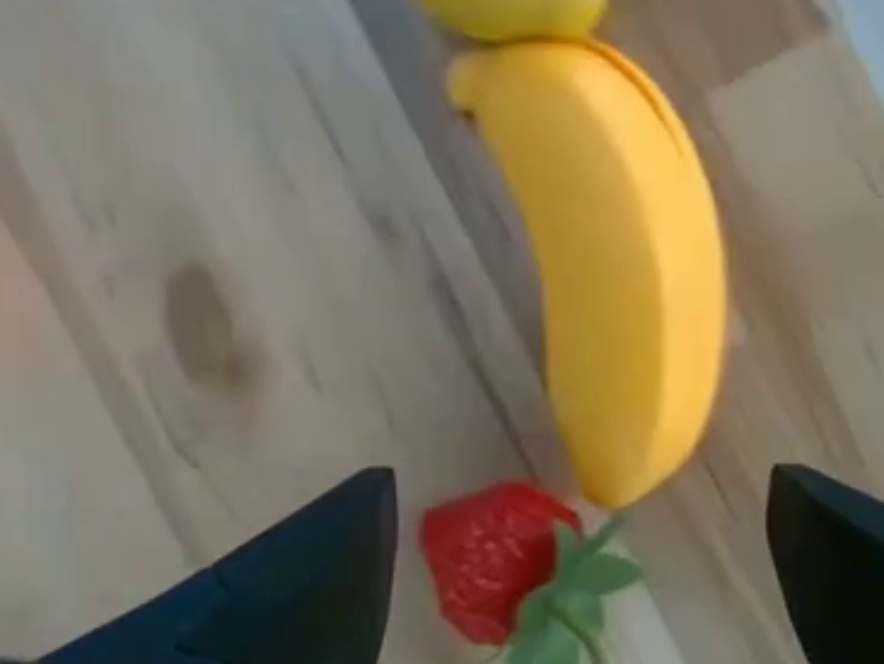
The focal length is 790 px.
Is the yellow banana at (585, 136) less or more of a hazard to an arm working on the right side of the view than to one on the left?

more

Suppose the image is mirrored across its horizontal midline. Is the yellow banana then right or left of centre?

right

